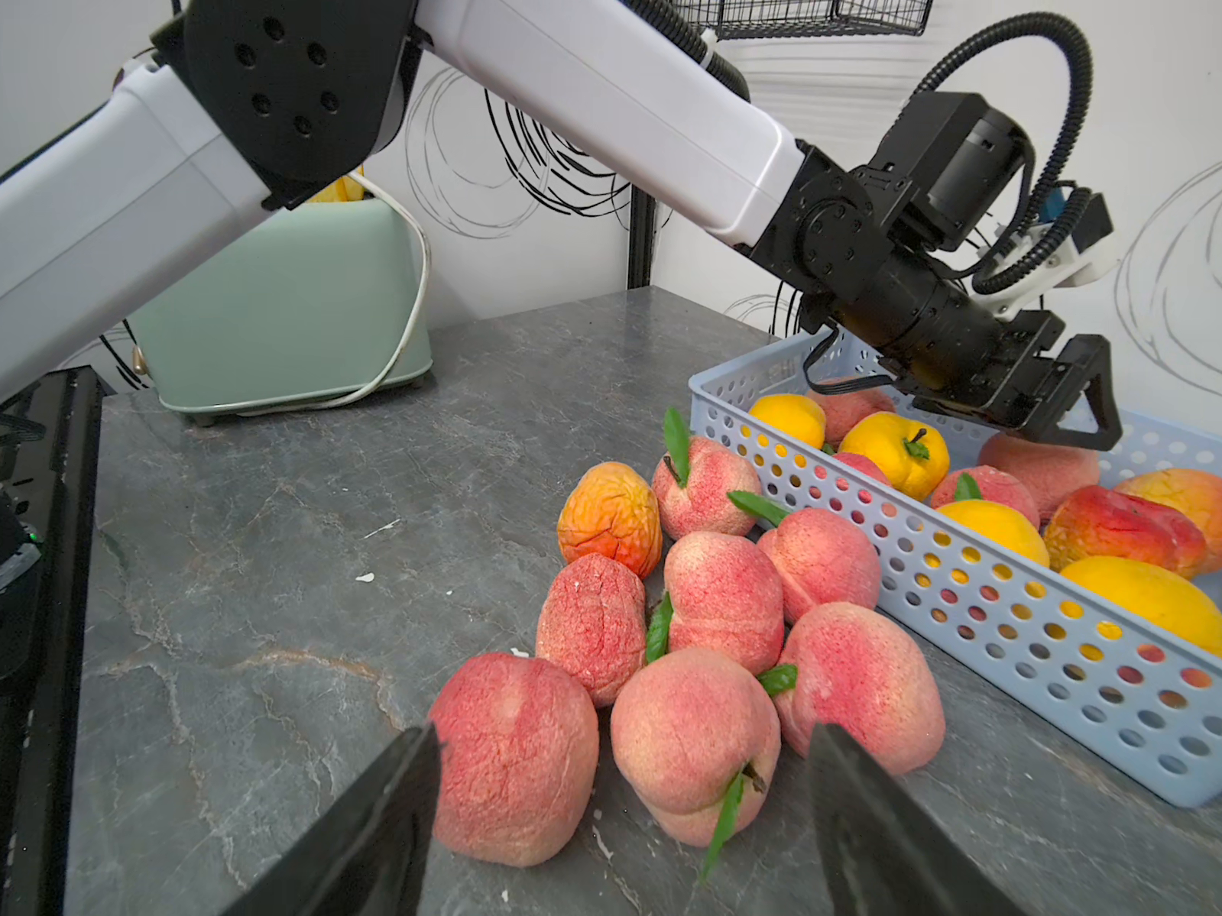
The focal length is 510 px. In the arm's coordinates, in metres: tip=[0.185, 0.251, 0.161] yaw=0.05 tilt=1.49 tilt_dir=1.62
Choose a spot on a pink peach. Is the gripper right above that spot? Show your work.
Pink peach: pixel (513, 717)
Going straight down, the gripper lands: below the image
Gap right in the image ≈ -0.041 m
Gap up in the image ≈ 0.061 m
Image right, in the arm's axes = (cos(yaw), sin(yaw)) = (cos(0.05), sin(0.05)) = (0.999, 0.050)
Image up, in the arm's axes = (-sin(yaw), cos(yaw)) = (-0.050, 0.999)
Move = gap right × image right + gap up × image up = -0.041 × (0.999, 0.050) + 0.061 × (-0.050, 0.999) = (-0.044, 0.059) m
New position = tip + move = (0.185, 0.251) + (-0.044, 0.059) = (0.141, 0.310) m
Length of the move = √((-0.044)² + 0.059²) = 0.074 m
Lined up (within 0.02 m)? 0.074 ≥ 0.02, so no
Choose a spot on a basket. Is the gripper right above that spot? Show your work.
Basket: pixel (1181, 717)
Going straight down, the gripper lands: below the image
Gap right in the image ≈ 0.247 m
Gap up in the image ≈ 0.084 m
Image right, in the arm's axes = (cos(yaw), sin(yaw)) = (cos(0.05), sin(0.05)) = (0.999, 0.050)
Image up, in the arm's axes = (-sin(yaw), cos(yaw)) = (-0.050, 0.999)
Move = gap right × image right + gap up × image up = 0.247 × (0.999, 0.050) + 0.084 × (-0.050, 0.999) = (0.243, 0.096) m
New position = tip + move = (0.185, 0.251) + (0.243, 0.096) = (0.428, 0.347) m
Length of the move = √(0.243² + 0.096²) = 0.261 m
Lined up (within 0.02 m)? 0.261 ≥ 0.02, so no
